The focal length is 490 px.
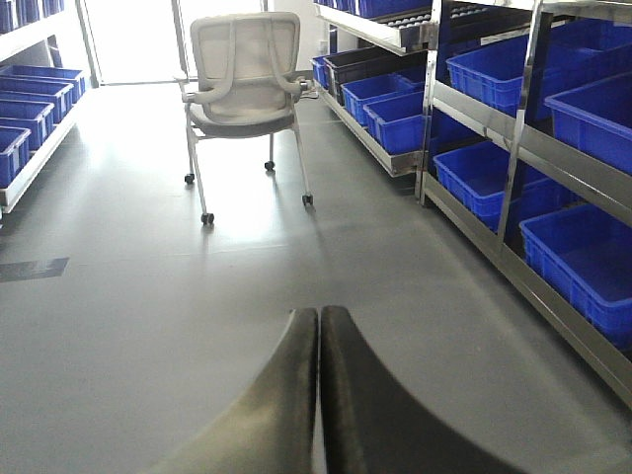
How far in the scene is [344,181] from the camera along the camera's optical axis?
2.569 metres

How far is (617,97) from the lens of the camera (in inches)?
50.60

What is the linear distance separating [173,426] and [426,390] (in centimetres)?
69.4

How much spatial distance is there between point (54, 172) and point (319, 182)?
5.021ft

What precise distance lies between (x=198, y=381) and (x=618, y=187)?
1.162 metres

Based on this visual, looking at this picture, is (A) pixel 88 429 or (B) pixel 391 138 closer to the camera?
(A) pixel 88 429

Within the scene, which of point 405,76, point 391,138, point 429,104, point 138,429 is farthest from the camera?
point 405,76

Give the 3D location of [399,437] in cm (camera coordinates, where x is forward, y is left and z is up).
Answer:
(6.6, -1.1, -2.9)

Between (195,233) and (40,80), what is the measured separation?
6.001 feet

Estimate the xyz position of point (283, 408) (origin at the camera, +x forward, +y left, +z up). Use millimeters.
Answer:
(74, 5, -28)

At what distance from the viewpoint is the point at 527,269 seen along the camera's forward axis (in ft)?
4.875

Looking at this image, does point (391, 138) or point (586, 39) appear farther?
point (391, 138)

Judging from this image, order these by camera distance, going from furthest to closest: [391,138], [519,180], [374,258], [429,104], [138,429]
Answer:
[391,138]
[429,104]
[374,258]
[519,180]
[138,429]

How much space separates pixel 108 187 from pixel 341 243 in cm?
137.3

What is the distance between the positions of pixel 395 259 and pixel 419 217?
1.193 feet

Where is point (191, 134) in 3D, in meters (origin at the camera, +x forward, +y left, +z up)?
(2.178, 0.545, 0.383)

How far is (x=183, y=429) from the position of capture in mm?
1342

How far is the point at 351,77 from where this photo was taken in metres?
3.023

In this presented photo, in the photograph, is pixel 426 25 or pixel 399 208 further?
pixel 399 208

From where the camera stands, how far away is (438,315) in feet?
5.216

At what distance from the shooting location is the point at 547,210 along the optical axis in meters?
1.639

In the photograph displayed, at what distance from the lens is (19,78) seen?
311.9 centimetres

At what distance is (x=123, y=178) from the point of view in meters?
2.717
